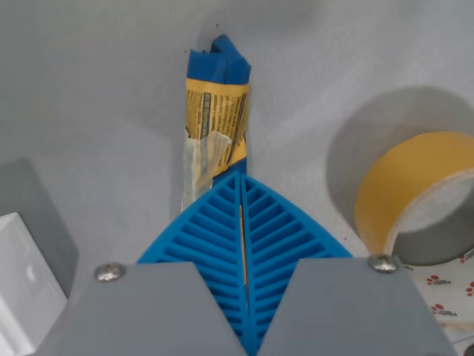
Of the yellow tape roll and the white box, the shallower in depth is the yellow tape roll.
